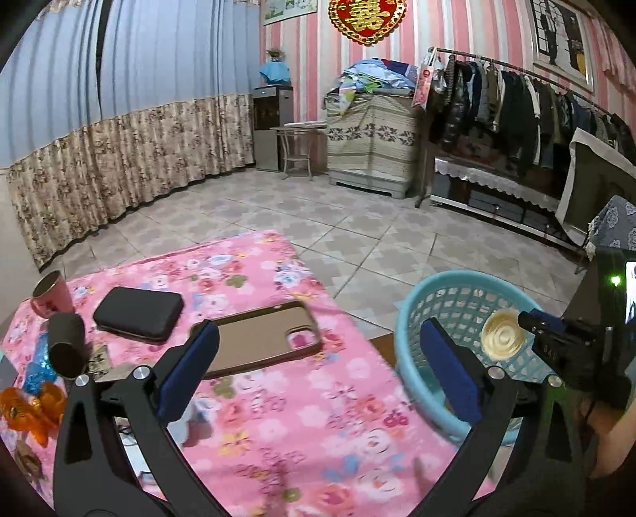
The camera sees the spot at pixel [317, 69] at a depth of 2.1 metres.
The camera sees the spot at pixel [286, 265] at a depth of 0.4 metres.
The camera sees the spot at pixel [474, 162] at a depth of 1.7 metres.
The camera sees the spot at pixel [449, 275] at a depth of 0.3 metres.
The camera sees the spot at pixel [289, 232] at a depth of 1.5 metres.
The camera sees the spot at pixel [477, 172] at a depth of 1.5 metres.
The spot at pixel [218, 130] appears at a camera distance of 2.3 metres.
